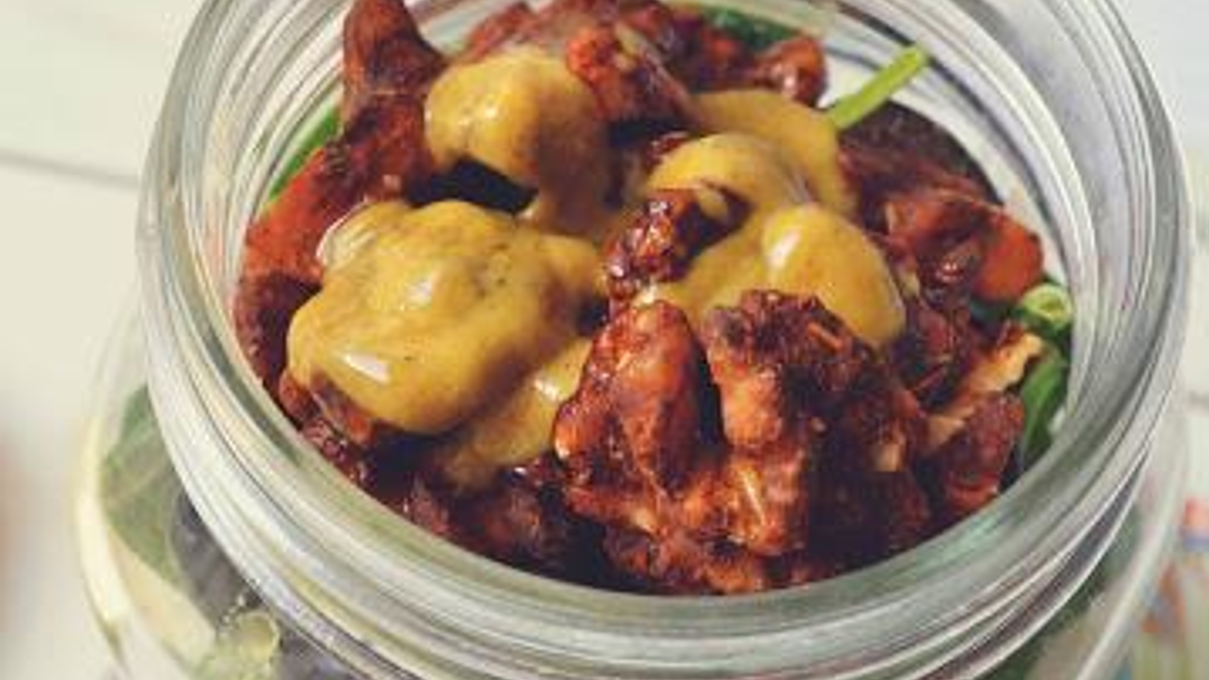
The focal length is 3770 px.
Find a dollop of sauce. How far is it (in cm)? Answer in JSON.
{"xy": [540, 270], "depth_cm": 30.3}
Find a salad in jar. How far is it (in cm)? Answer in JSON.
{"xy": [634, 409], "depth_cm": 29.3}
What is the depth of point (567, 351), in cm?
30.2
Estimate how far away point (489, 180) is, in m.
0.32
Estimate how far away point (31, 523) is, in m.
0.41
